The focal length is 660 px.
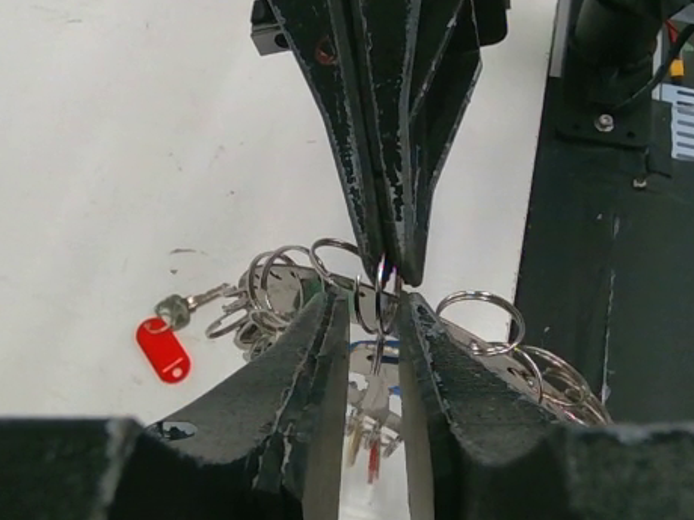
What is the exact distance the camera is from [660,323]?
0.413 metres

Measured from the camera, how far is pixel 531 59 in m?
0.517

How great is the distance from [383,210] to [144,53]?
46.9 cm

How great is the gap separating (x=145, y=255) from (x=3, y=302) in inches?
3.93

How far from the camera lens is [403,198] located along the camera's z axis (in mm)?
149

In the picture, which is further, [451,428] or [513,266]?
[513,266]

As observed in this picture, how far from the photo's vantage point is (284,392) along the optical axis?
0.089 m

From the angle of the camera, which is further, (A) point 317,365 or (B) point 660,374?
(B) point 660,374

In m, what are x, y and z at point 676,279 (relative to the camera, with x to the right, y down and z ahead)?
(0.219, 0.013, 0.425)

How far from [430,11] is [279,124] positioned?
1.149ft

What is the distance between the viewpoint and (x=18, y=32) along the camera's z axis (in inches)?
22.60

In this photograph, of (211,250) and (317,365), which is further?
(211,250)

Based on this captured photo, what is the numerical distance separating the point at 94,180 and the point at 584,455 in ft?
1.687

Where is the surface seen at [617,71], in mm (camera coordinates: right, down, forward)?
(211, -146, 492)

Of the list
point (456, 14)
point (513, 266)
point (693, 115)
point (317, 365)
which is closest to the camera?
point (317, 365)

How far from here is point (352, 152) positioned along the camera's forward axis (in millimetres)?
148

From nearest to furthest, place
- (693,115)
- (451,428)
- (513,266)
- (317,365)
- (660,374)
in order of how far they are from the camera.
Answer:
(451,428) → (317,365) → (660,374) → (513,266) → (693,115)

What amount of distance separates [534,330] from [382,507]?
0.472 feet

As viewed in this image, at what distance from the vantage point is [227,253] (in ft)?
1.520

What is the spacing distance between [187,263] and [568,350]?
26.2cm

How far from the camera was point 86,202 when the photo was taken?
49.2 cm

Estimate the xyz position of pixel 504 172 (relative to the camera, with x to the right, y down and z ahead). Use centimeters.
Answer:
(11.6, -6.4, 47.3)

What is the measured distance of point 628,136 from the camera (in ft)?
1.556
